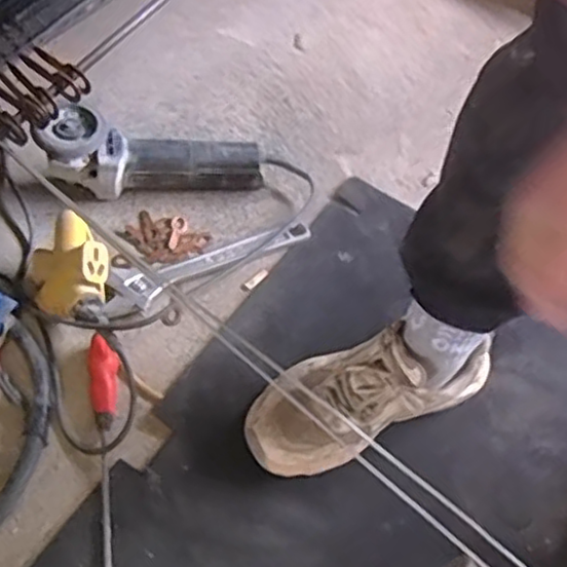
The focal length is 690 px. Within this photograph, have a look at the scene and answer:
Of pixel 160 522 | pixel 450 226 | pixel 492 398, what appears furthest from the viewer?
pixel 492 398

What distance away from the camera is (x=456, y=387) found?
27.76 inches

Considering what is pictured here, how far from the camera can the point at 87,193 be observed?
85.4 cm

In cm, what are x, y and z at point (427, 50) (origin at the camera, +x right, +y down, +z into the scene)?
(21.1, -34.8, 114.1)

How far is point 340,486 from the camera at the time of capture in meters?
0.706

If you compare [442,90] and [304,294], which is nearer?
[304,294]

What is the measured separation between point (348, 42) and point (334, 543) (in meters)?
0.784

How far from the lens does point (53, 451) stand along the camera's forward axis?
65.9 centimetres

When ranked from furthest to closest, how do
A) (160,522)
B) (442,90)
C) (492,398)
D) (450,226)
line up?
(442,90), (492,398), (160,522), (450,226)

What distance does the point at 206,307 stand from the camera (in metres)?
0.798

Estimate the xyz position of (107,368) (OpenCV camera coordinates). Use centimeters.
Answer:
(-18.6, 9.0, 70.7)

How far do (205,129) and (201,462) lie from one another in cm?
48.3

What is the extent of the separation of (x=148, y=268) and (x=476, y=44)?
2.145 feet

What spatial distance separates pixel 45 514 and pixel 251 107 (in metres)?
0.634

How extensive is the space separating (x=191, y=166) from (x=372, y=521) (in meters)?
0.462

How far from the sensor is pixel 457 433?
29.65 inches

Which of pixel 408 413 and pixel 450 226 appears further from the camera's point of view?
pixel 408 413

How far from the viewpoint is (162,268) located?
813 millimetres

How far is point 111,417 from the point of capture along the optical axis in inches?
27.08

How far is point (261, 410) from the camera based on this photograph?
69.7 cm

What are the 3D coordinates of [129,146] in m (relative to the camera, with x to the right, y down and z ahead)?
(-0.186, -0.163, 0.831)

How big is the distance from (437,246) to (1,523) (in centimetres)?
46.4

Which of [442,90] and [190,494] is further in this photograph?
[442,90]
